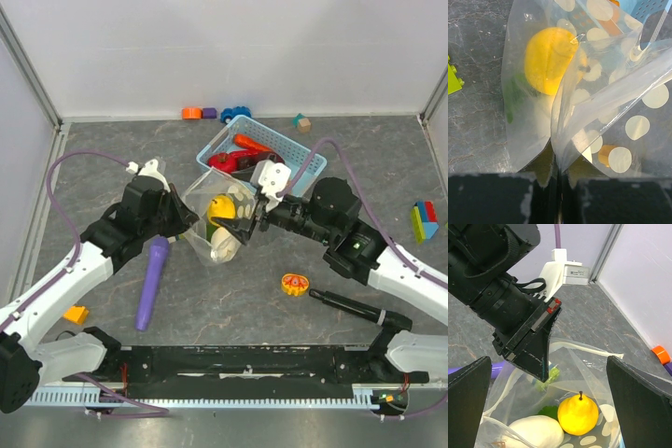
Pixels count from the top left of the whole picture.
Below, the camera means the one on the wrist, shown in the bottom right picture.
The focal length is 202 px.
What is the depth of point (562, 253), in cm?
26.5
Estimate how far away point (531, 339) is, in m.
0.256
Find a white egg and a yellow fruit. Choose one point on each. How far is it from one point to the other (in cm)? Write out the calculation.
White egg: pixel (536, 431), depth: about 32.3 cm
Yellow fruit: pixel (578, 413), depth: about 35.9 cm
Gap in the image plane: about 7.5 cm
Depth gap = 35.9 - 32.3 = 3.6 cm
Total distance = sqrt(gap in the image plane^2 + depth gap^2) = sqrt(7.5^2 + 3.6^2) = 8.3 cm
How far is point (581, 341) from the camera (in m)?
0.622
